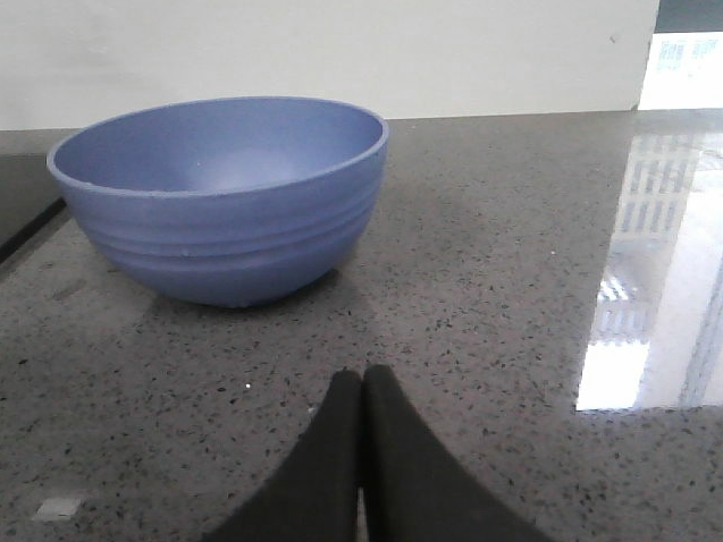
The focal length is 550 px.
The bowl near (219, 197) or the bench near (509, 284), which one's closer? the bowl
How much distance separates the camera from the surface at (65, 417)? 8.0in
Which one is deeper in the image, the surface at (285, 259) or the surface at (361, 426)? the surface at (285, 259)
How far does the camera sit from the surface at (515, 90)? 21.0in
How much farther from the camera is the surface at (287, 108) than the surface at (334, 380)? 8.3in
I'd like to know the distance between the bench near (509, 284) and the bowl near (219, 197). 5.9in
